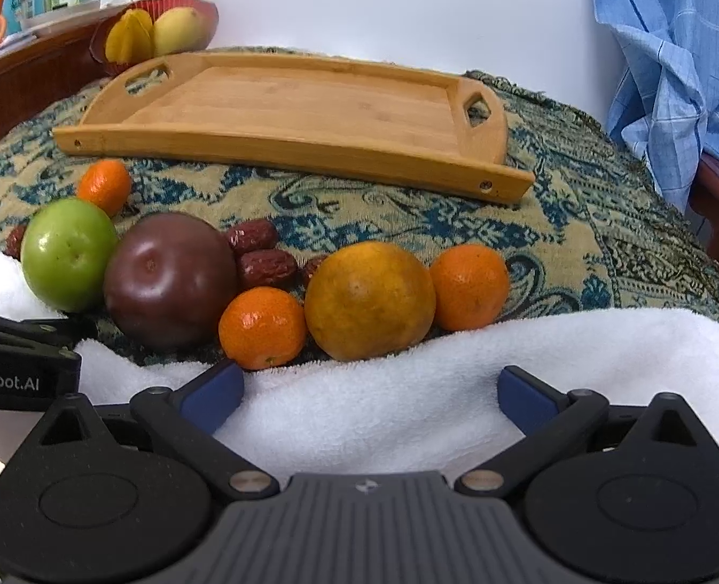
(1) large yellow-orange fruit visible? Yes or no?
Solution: yes
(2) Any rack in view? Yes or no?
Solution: no
